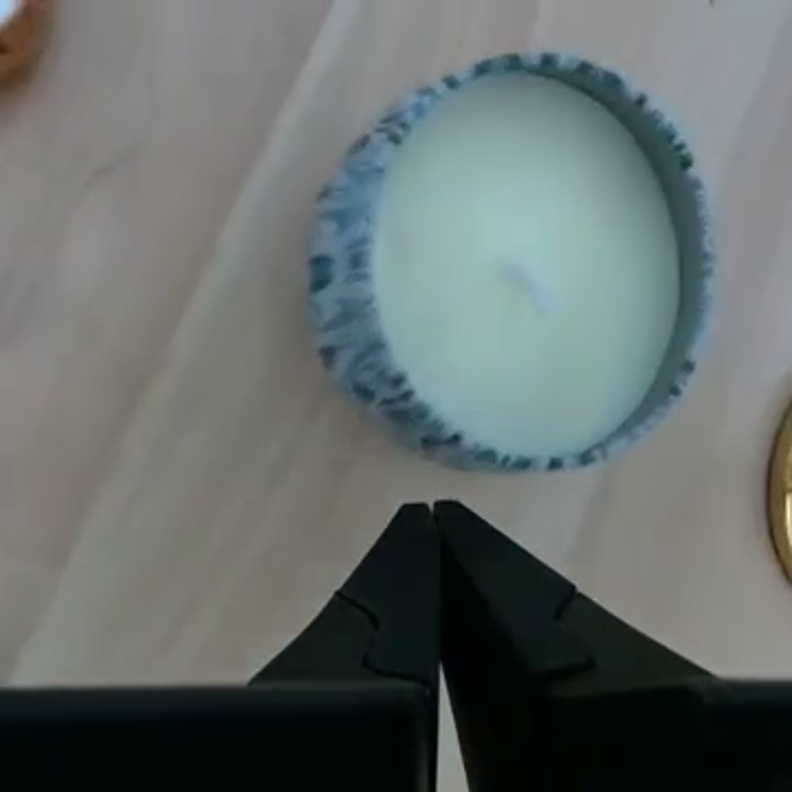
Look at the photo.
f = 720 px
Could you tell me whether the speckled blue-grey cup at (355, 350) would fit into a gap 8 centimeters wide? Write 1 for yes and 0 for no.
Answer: 1
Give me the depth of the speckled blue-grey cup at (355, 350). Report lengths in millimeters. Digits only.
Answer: 99
